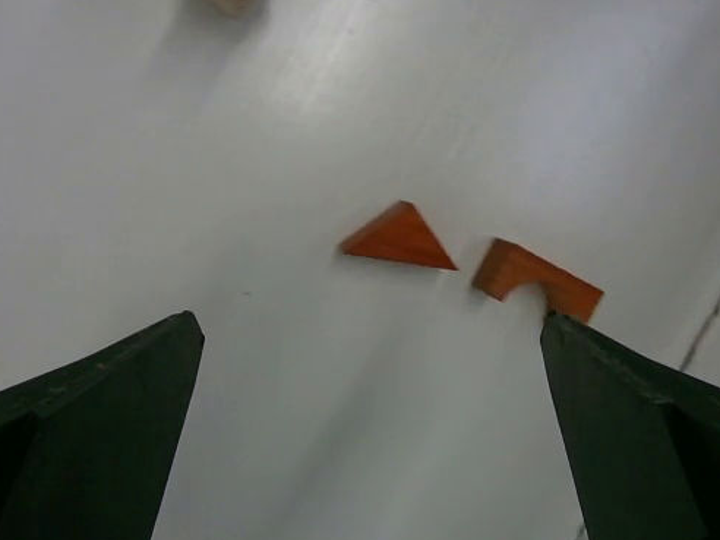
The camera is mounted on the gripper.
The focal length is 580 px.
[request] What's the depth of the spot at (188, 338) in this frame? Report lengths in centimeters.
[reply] 14.8 cm.
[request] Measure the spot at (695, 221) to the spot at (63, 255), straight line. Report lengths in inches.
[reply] 13.7 in.
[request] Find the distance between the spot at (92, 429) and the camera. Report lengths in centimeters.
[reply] 10.3 cm.
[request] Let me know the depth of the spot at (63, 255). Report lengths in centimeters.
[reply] 28.9 cm.
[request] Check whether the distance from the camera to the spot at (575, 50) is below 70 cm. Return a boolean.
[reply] True
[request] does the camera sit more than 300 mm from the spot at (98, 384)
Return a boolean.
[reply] False
